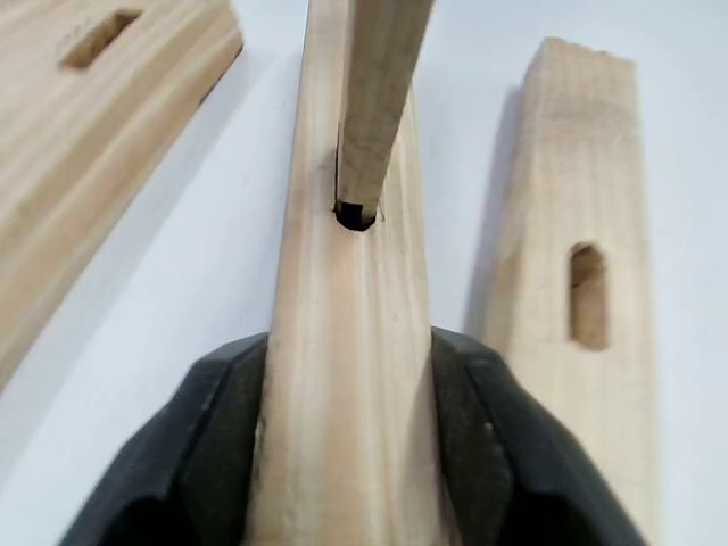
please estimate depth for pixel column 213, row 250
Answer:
0.128 m.
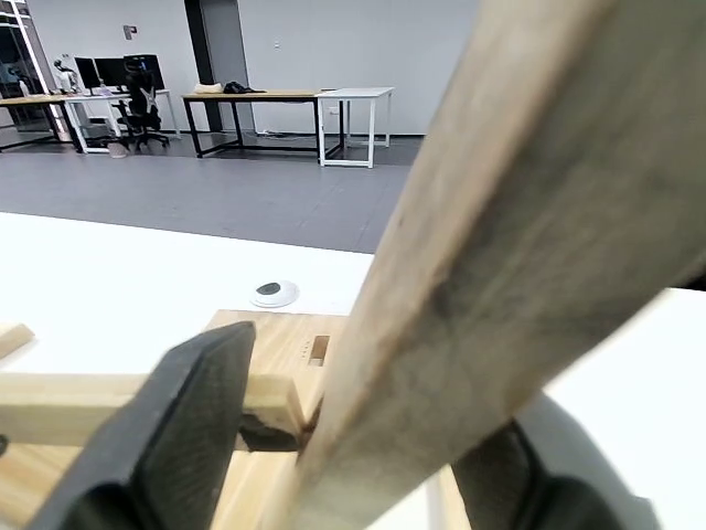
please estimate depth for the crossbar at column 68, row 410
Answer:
0.096 m.
